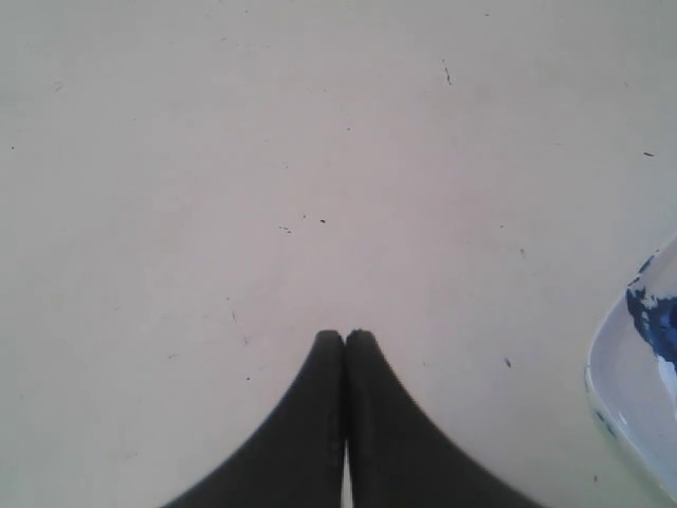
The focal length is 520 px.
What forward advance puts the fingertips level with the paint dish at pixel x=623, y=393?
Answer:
About 8.8cm.
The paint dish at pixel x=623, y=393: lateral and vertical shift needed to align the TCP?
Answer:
12.3cm right, then 7.4cm down.
